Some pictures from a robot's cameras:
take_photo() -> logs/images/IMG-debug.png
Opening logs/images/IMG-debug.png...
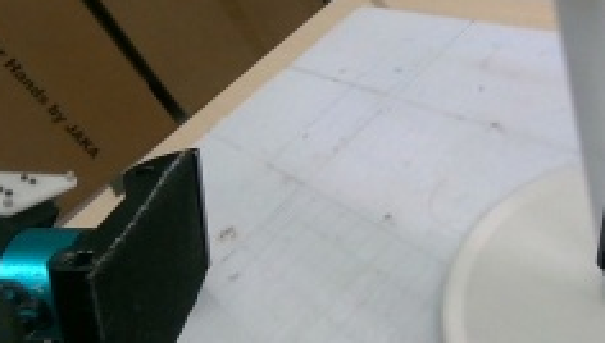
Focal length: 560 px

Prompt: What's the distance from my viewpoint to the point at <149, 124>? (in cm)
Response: Roughly 212.7 centimeters from the viewpoint.

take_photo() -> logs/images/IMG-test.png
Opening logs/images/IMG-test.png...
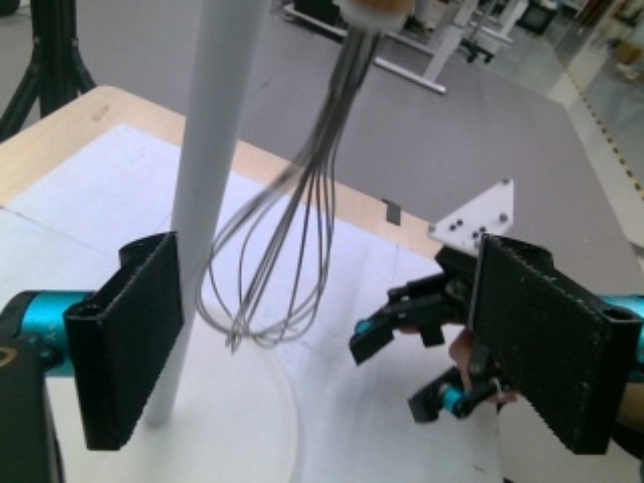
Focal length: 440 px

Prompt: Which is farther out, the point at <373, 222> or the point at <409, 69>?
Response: The point at <409, 69> lies farther out.

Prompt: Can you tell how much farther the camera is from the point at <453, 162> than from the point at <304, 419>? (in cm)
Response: Roughly 192.1 centimeters farther from the camera.

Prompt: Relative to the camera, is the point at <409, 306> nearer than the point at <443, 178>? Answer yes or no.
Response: Yes.

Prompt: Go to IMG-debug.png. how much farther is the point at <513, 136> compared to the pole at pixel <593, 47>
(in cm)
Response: 23.6 centimeters behind.

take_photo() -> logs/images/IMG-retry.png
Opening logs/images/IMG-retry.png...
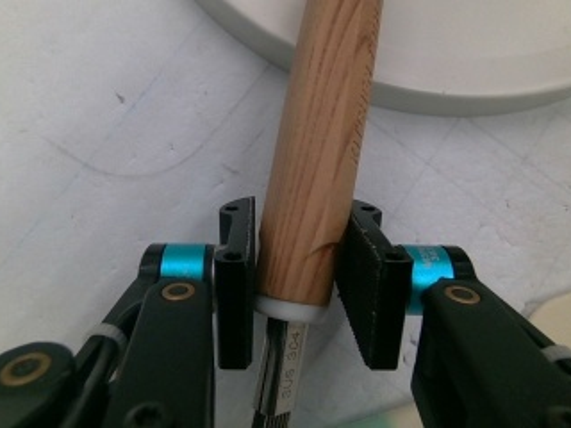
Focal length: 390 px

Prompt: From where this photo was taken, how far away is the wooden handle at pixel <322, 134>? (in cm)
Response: I'd say 7.4 centimeters.

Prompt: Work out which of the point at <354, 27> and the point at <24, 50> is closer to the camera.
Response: That would be the point at <354, 27>.

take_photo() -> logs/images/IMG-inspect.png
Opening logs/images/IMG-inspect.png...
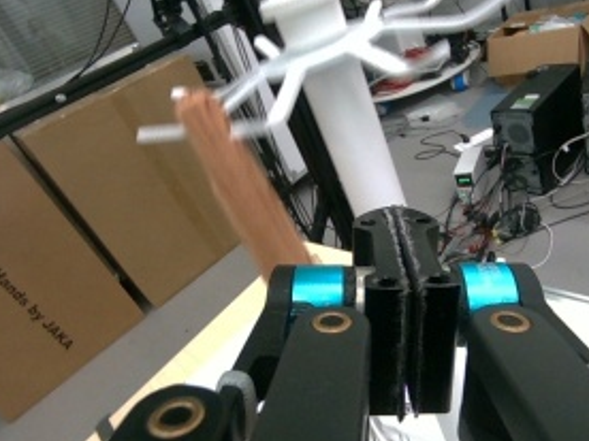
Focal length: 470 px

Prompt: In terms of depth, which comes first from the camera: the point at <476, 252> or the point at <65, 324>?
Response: Looks like the point at <476, 252>.

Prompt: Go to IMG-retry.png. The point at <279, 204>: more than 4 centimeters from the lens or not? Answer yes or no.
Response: Yes.

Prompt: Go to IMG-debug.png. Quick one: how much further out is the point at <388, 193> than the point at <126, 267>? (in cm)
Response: 37.5 centimeters farther.

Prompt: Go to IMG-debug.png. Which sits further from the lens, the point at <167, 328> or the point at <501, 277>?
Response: The point at <501, 277> is further.

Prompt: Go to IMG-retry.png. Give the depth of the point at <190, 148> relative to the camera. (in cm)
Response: I'd estimate 11.2 centimeters.

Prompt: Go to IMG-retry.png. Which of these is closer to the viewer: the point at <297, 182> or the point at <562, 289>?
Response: The point at <297, 182>, I think.

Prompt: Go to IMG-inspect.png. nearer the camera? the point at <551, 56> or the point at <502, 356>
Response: It's the point at <502, 356>.

